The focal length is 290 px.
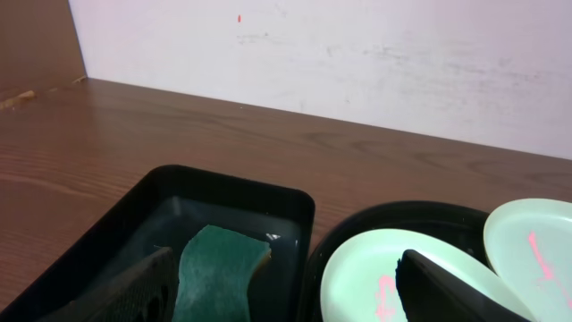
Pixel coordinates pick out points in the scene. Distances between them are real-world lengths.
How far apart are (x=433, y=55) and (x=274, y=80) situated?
0.293m

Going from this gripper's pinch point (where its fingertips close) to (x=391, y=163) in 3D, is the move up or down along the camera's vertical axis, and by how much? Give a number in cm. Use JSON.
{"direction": "up", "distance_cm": 3.2}

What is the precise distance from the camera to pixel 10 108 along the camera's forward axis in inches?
19.43

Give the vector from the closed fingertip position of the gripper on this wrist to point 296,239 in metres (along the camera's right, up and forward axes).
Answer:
(0.010, -0.050, 0.221)

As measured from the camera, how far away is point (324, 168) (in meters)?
0.444

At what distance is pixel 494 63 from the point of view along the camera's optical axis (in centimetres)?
50.6

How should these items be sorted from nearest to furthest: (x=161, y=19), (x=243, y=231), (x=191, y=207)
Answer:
(x=243, y=231) < (x=191, y=207) < (x=161, y=19)

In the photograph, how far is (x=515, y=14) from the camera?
1.534ft

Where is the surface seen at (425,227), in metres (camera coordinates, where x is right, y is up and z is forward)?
(0.168, -0.080, 0.352)

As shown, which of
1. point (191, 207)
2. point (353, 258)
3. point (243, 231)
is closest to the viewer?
point (353, 258)

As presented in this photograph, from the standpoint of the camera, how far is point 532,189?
461mm

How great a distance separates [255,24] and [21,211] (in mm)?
436

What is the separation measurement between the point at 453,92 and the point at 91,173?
23.86 inches

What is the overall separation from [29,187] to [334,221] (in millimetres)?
365

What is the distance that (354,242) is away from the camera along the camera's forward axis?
0.952 ft

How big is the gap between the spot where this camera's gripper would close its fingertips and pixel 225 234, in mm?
187

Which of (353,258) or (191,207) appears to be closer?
(353,258)

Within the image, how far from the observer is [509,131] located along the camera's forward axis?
562 millimetres

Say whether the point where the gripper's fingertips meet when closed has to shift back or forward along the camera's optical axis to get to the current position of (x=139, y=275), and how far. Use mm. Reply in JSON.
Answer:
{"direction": "back", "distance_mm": 22}

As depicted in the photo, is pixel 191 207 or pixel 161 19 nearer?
pixel 191 207

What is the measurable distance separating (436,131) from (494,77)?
134mm

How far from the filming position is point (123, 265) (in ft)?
0.874

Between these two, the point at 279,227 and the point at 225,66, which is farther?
the point at 225,66

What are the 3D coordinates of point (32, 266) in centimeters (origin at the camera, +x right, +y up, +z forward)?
(-22.9, -9.3, 25.7)

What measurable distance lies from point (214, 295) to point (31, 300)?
123 millimetres

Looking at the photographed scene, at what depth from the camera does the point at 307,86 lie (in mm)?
571

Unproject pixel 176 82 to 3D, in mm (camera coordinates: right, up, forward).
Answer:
(-237, 168, 614)
